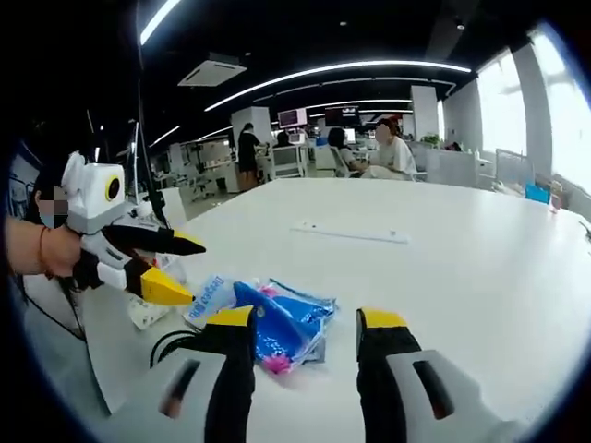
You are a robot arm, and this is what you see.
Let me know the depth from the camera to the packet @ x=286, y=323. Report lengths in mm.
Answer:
~191 millimeters
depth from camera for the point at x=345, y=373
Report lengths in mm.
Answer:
~161 millimeters
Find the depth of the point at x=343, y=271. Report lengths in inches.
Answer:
~12.8 inches
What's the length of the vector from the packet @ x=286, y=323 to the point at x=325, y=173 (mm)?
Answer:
~4872 millimeters
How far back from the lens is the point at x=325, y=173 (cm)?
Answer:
~482.9 centimeters
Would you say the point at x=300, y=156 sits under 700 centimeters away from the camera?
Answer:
Yes
